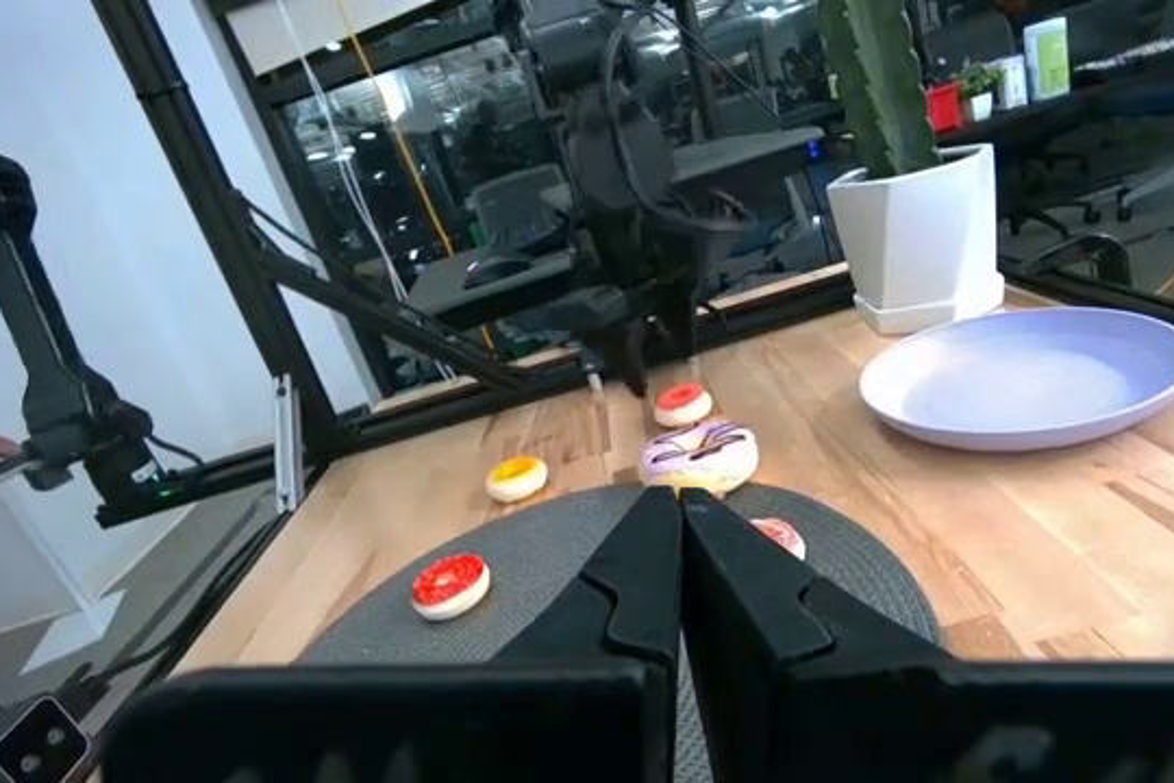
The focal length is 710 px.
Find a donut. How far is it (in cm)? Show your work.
Pixel: (453, 583)
Endpoints: (415, 610), (486, 563)
Size in pixels = sqrt((486 - 415)^2 + (610 - 563)^2) = 85 px
True size ≈ 4.9 cm
Depth = focal length * true size / size in pixels = 710 * 4.9 / 85 = 40.9 cm
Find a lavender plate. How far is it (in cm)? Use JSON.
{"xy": [1027, 379], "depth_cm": 49.1}
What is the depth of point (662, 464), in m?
0.478
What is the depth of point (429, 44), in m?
3.346
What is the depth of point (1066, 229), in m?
3.411
